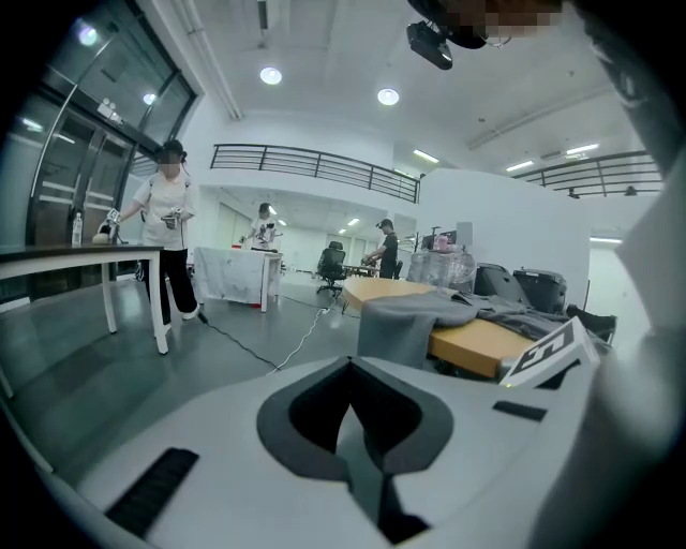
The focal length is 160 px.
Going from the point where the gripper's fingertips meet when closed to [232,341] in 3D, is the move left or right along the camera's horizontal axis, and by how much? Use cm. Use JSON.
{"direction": "left", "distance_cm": 100.4}

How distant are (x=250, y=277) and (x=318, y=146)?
4.187m

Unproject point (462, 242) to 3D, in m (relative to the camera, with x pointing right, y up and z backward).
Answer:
(2.004, 0.580, -2.429)

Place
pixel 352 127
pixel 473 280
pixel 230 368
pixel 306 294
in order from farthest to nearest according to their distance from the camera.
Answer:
pixel 352 127, pixel 306 294, pixel 473 280, pixel 230 368

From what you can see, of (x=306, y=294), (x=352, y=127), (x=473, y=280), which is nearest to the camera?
(x=473, y=280)

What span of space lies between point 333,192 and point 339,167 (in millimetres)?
819

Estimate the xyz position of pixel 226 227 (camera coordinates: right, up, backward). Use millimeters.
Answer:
(-4553, 1850, -5221)

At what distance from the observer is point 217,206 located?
423.7cm

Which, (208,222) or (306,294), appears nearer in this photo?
(306,294)

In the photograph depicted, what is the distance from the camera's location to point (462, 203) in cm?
278.1

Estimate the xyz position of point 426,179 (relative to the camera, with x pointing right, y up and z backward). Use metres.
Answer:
(2.310, 2.816, -4.028)

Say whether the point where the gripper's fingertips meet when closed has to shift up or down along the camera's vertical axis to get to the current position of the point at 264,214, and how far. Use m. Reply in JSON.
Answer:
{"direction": "up", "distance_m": 1.161}

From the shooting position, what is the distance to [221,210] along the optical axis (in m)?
4.575

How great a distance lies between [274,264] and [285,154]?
3178 mm

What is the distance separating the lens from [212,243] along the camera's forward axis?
440.5cm

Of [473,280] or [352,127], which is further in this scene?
[352,127]

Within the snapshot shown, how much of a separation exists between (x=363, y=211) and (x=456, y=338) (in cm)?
499.0

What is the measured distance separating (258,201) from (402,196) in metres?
4.673

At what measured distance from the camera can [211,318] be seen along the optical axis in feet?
4.805

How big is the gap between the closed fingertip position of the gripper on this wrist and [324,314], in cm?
229.0

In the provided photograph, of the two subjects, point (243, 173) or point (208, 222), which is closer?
point (243, 173)

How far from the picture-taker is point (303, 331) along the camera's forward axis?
1668 millimetres

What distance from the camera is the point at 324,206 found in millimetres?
4706

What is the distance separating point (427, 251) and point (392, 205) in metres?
3.198

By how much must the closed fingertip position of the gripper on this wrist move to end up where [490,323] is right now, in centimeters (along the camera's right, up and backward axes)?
(30.4, -4.9, -16.7)

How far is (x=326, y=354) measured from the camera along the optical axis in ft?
4.347

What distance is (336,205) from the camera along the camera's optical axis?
176.87 inches
